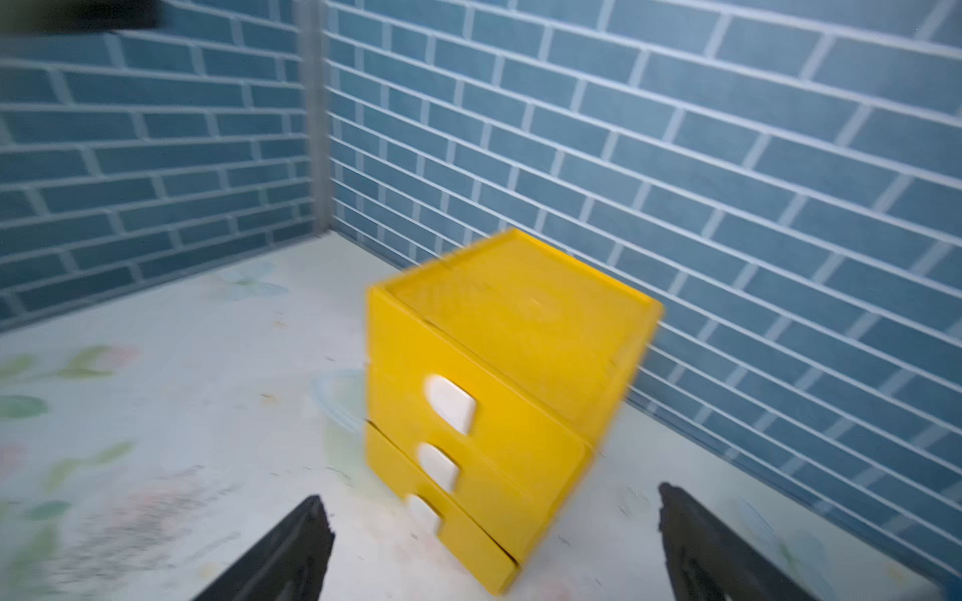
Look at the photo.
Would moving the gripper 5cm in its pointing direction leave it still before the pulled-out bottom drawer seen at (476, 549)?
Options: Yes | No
Yes
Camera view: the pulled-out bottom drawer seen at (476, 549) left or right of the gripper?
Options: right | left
left
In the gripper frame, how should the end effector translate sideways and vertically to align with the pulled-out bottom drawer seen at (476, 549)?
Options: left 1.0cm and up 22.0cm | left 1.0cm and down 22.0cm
left 1.0cm and down 22.0cm
